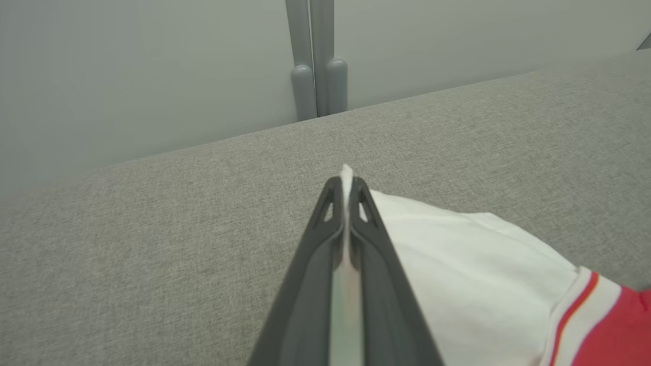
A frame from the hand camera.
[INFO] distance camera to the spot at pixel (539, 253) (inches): 5.6
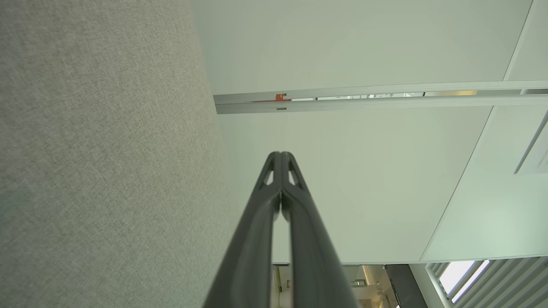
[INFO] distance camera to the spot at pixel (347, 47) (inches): 24.6
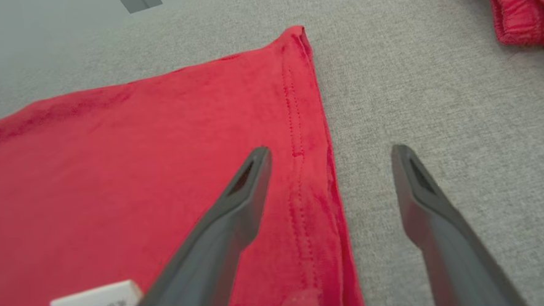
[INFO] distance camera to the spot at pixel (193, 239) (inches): 3.0
